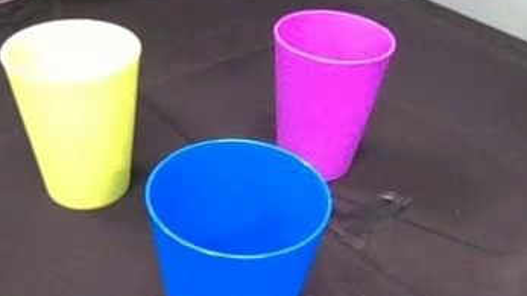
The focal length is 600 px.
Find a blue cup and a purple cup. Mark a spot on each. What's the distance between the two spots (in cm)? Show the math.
Blue cup: pixel (237, 207), depth ≈ 24.7 cm
Purple cup: pixel (359, 47), depth ≈ 34.1 cm
Gap in the image plane ≈ 11.0 cm
Depth gap = 34.1 - 24.7 = 9.4 cm
Straight-line distance = √(gap in the image plane² + depth gap²) = √(11.0² + 9.4²) = 14.5 cm
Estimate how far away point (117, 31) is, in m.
0.299
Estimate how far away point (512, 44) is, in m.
0.517
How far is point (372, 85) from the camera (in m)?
0.308
